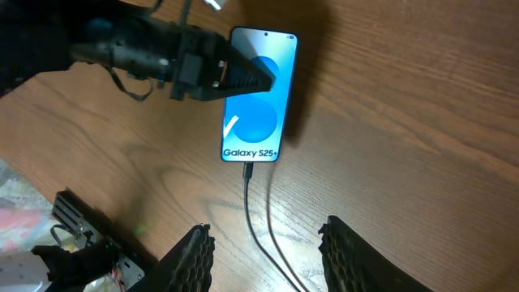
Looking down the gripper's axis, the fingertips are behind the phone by 23.1 cm.
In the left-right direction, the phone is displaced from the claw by 0.4 cm left.
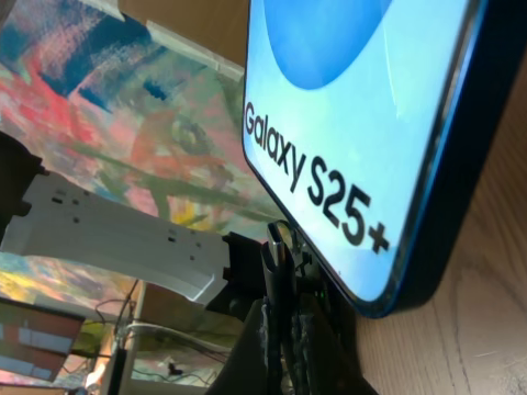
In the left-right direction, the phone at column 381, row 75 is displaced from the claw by 1.4 cm right.
